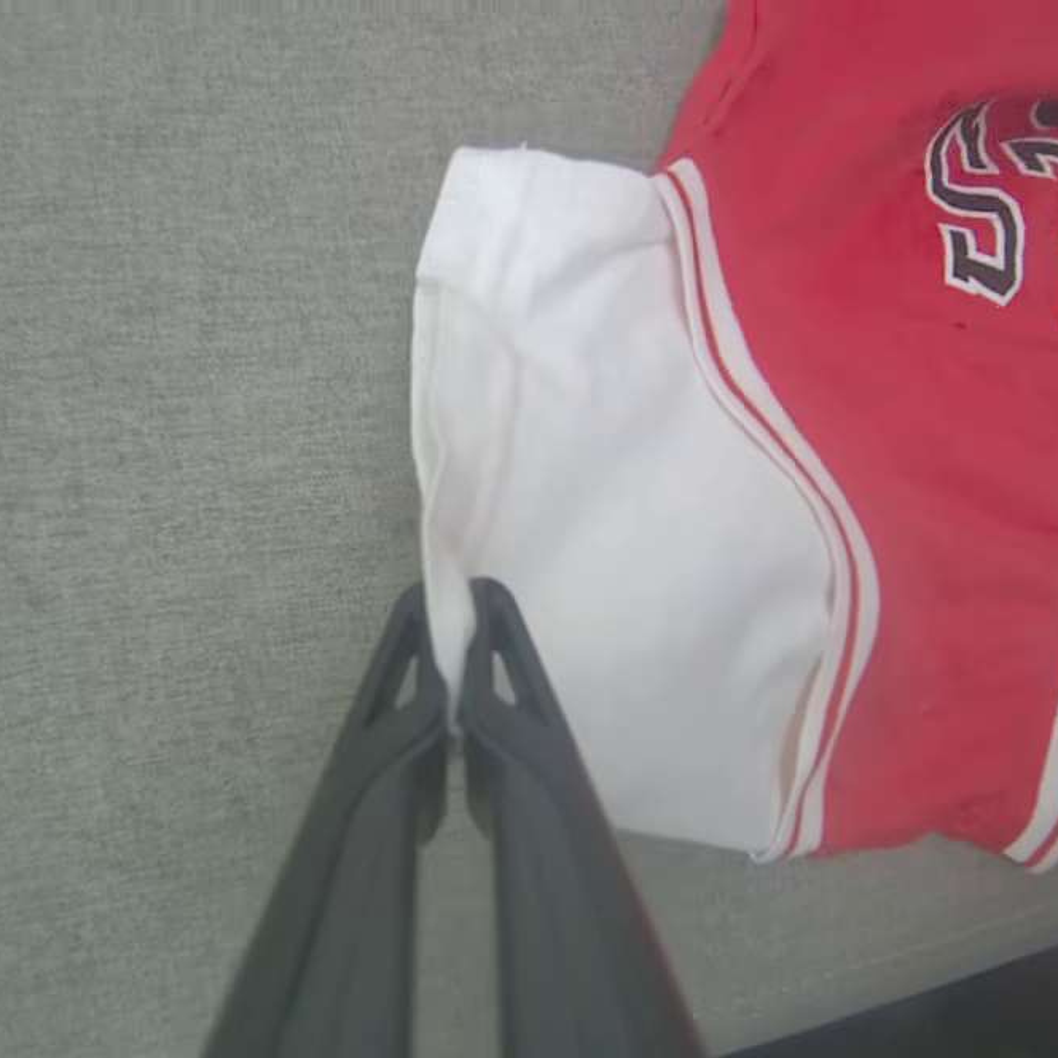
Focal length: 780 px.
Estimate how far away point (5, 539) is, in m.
0.159
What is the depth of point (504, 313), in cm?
17.0
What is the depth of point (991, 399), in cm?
20.6
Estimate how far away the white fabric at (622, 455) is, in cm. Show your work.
Actual size ≈ 15.2 cm
Endpoints: (622, 169), (622, 826)
Apparent size = 826 - 169 = 657 px
Depth = focal length × actual size / apparent size = 780 × 15.2 / 657 = 18.0 cm
